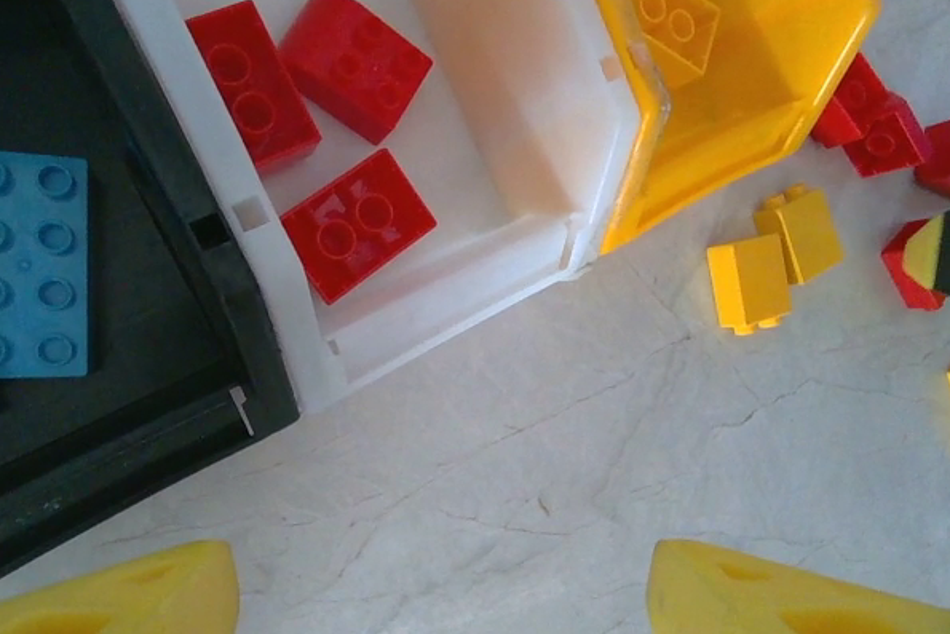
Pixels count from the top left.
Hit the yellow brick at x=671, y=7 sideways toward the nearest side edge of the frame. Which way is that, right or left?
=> right
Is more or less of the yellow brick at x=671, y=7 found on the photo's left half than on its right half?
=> less
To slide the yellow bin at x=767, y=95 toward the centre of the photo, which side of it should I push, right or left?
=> right
